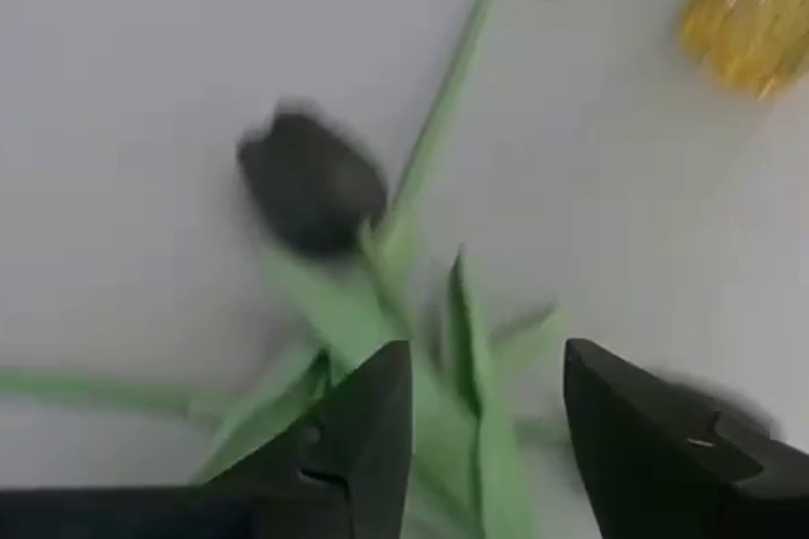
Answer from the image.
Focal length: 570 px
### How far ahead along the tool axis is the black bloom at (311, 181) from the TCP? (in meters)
0.062 m

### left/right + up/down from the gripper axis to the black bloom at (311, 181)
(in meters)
0.044 m to the left, 0.021 m up

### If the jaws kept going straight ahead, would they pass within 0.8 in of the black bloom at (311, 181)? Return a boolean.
False

